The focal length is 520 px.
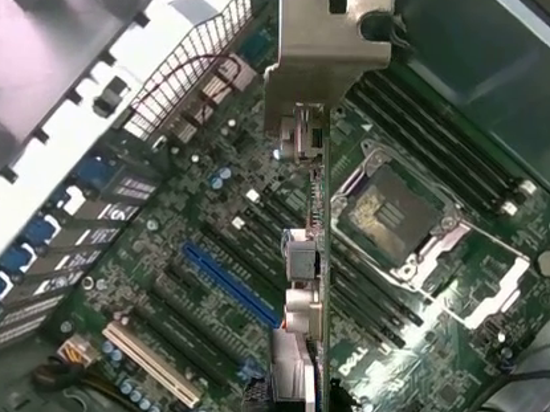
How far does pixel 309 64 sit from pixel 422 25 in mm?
244

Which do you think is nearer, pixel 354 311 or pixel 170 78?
pixel 170 78

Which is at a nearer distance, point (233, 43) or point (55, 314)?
point (233, 43)

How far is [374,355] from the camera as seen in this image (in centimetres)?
38.3

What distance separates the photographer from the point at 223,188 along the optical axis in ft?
1.271

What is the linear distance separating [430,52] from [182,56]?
0.178m

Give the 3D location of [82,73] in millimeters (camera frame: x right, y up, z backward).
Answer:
(-148, 102, -407)

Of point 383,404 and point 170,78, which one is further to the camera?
point 383,404

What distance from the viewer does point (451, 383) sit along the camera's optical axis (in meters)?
0.383

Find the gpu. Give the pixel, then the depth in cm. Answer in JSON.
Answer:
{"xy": [305, 89], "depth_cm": 13.3}

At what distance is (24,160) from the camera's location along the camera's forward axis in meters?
0.406

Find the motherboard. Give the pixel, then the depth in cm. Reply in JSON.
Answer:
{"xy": [178, 233], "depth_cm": 38.6}

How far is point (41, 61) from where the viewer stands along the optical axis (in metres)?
0.405

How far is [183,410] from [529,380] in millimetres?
264

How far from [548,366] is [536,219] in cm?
11.2

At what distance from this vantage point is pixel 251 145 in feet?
1.277

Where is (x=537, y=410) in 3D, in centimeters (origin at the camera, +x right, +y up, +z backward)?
(20.5, -15.9, -39.5)

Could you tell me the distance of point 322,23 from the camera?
116 millimetres

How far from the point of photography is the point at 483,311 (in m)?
0.337
